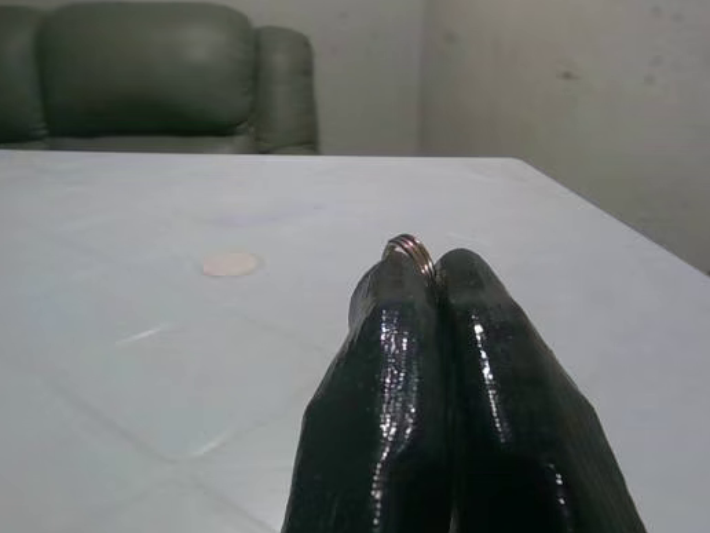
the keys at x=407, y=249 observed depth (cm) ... 10.0
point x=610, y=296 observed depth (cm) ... 42.1
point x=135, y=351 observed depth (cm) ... 34.5
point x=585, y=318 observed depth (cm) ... 38.9
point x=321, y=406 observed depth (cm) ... 6.5
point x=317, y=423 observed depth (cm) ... 6.4
